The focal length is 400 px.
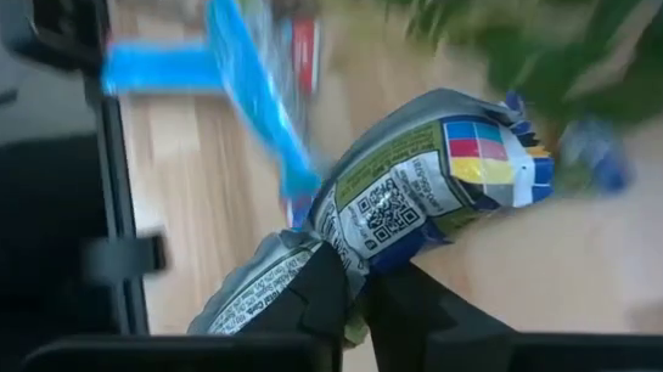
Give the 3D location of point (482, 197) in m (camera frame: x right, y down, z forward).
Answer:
(0.029, 0.002, 0.077)

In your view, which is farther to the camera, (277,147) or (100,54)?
(100,54)

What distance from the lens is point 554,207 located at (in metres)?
0.173

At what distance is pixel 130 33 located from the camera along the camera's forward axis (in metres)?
0.250

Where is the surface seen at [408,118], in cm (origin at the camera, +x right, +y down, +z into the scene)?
(1.7, -1.6, 9.2)

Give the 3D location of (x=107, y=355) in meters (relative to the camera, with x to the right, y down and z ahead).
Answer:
(-0.020, 0.015, 0.034)

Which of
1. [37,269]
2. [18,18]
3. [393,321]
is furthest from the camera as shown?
[37,269]

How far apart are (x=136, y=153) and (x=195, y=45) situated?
0.079 m

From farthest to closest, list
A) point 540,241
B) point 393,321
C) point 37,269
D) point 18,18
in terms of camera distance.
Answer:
point 37,269 > point 18,18 > point 540,241 > point 393,321

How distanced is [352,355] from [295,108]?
12.3 cm

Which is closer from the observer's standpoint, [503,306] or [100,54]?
[503,306]

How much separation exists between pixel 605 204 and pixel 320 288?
0.149 m

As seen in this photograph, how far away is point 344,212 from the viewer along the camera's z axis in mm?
92

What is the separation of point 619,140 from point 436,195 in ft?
0.445

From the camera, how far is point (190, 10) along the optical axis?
0.236 meters

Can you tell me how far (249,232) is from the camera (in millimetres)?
219

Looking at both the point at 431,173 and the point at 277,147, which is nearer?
the point at 431,173

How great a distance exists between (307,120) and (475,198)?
0.423 ft

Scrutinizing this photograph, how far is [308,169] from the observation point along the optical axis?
175mm

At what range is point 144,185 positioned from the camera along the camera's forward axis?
0.241m

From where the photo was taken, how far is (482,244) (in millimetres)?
182

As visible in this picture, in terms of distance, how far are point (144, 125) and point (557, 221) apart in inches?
9.21

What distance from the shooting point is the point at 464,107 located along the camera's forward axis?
0.087 meters
